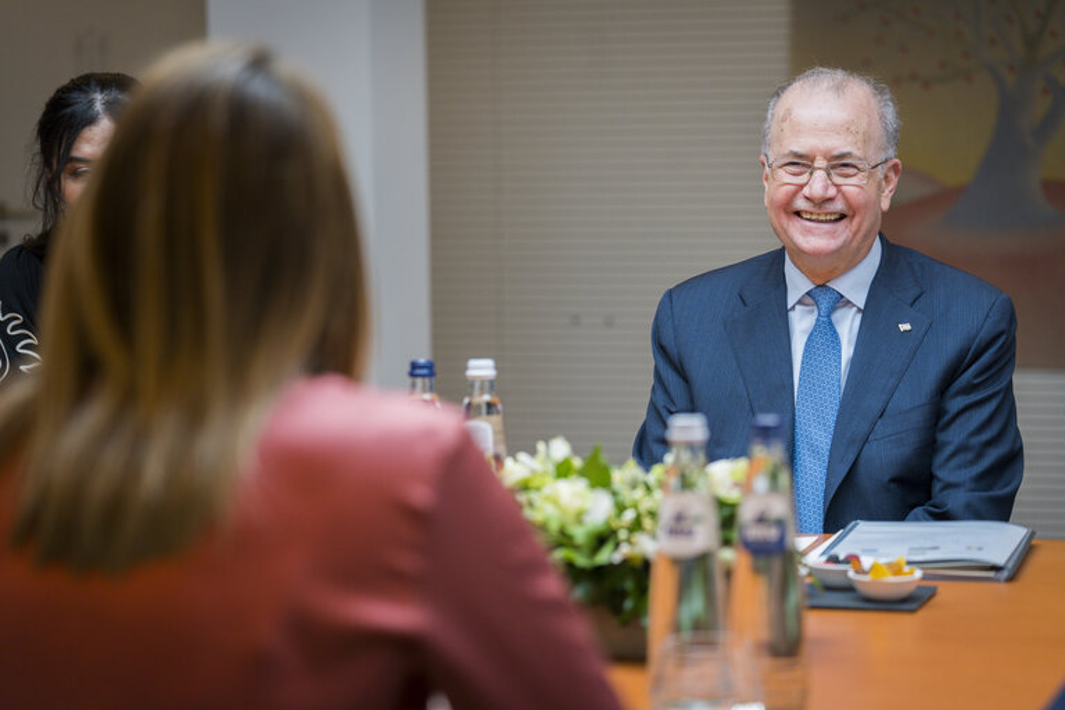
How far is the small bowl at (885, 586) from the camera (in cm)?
266.9
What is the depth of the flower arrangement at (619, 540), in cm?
253.5
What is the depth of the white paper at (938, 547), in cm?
281.9
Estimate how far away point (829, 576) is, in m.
2.706
